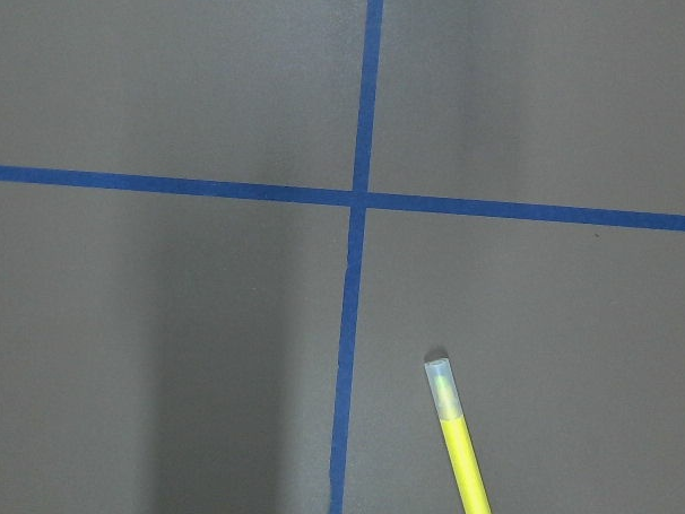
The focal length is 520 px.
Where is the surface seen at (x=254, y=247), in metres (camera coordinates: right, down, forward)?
(-0.057, -0.006, 0.336)

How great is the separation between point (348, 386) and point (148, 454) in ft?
0.451

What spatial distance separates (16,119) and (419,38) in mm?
267

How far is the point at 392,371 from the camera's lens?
1.103 feet

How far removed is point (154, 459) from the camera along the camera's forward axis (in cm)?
33.9

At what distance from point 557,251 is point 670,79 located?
0.131 m

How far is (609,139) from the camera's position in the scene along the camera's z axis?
1.087 feet

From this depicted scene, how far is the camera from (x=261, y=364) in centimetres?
33.7

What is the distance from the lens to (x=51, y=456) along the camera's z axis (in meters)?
0.340

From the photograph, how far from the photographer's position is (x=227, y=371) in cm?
33.8

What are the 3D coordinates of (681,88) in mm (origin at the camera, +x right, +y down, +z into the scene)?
(215, -107, 330)

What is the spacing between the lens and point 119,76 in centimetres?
33.5

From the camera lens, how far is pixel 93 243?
338 mm

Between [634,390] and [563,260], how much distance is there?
0.310 ft

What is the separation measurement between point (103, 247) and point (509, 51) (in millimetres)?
290

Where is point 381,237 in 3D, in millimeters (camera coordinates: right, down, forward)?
(25, -12, 335)

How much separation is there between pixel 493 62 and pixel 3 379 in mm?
378

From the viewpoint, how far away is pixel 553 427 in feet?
1.100
